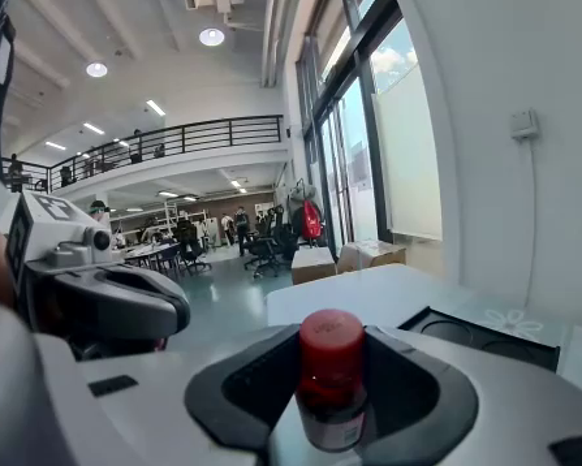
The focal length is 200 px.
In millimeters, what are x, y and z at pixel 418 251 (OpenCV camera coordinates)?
(1012, 155, 1352)

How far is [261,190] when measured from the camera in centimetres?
581.4

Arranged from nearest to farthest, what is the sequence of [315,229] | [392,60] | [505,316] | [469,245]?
[505,316] → [469,245] → [392,60] → [315,229]

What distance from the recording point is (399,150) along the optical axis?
1342 mm

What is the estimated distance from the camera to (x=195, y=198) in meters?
5.84

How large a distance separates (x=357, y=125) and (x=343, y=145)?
42.7 centimetres

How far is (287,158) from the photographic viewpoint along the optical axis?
5.07 meters

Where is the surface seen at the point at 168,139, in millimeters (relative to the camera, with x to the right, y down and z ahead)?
(-3385, -2445, 4840)

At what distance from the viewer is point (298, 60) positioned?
3820 mm

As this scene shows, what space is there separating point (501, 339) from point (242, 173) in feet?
19.75

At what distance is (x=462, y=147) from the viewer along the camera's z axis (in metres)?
0.52

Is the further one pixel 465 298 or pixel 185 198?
pixel 185 198

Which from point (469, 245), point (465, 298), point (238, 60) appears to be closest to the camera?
point (465, 298)

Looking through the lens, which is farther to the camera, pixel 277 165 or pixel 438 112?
pixel 277 165

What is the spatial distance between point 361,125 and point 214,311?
9.078ft

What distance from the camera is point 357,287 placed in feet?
2.21

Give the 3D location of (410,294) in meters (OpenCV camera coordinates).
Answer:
(0.369, 0.200, 0.526)

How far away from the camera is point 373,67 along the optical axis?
4.713 ft

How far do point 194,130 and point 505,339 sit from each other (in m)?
6.22

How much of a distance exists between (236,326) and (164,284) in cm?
211.6

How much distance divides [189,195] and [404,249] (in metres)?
6.31

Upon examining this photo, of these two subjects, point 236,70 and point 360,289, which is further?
point 236,70

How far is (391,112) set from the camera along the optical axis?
4.379 ft
